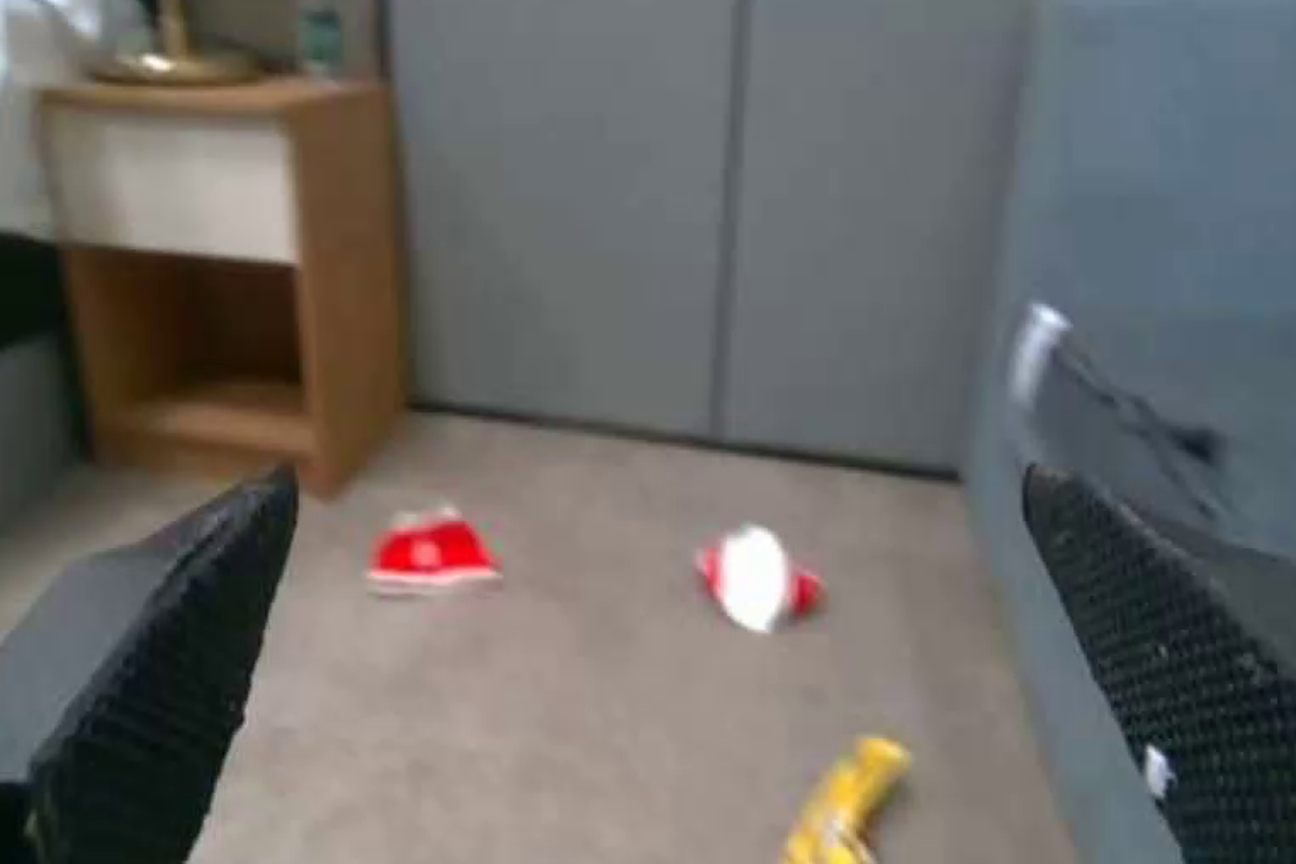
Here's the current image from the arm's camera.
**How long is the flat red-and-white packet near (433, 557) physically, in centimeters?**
About 14.6cm.

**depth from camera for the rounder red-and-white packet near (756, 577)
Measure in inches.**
About 40.8in.

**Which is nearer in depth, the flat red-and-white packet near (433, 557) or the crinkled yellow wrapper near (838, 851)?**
The crinkled yellow wrapper.

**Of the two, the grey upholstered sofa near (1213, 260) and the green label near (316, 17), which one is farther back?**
The green label.

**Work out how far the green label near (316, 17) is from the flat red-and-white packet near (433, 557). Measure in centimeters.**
About 62.6cm.

